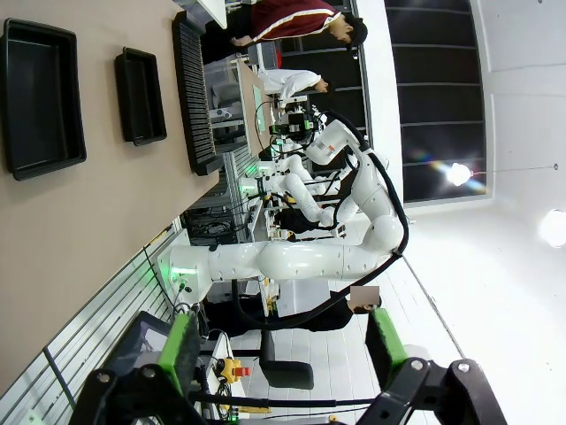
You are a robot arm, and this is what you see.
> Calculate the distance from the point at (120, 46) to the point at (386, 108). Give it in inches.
192.3 inches
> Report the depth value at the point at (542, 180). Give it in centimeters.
336.0 centimeters
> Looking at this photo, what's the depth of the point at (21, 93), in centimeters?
27.1 centimeters
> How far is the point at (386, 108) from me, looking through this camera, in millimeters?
4734 millimeters
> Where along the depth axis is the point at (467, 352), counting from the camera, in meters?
2.346 meters
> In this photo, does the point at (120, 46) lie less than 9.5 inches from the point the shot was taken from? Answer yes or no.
no
